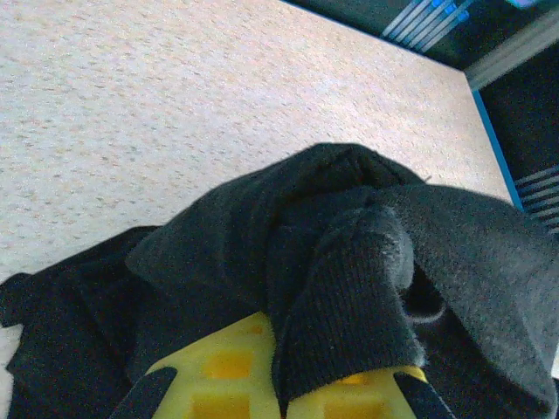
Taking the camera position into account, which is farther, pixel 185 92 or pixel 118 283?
pixel 185 92

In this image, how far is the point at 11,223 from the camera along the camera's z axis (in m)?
0.24

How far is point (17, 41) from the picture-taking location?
0.29 m

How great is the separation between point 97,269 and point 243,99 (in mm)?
242

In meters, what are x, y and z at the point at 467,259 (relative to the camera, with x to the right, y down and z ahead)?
(0.052, 0.014, 0.092)

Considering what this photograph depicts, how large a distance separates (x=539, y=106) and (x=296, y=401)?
32.26 inches

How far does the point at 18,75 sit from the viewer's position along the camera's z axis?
0.28m

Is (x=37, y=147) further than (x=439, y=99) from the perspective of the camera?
No

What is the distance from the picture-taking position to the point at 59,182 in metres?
0.27

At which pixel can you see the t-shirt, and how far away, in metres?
(349,252), 0.067 metres

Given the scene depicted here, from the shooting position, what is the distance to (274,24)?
0.47 meters

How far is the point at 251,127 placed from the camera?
0.38 metres

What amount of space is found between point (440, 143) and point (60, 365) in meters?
0.59

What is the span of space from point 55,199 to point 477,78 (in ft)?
2.66

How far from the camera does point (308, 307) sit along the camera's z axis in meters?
0.07

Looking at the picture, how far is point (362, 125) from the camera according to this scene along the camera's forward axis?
0.49 meters

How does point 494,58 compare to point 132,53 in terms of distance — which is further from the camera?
point 494,58

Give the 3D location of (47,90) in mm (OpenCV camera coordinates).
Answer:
(-198, -101, 287)
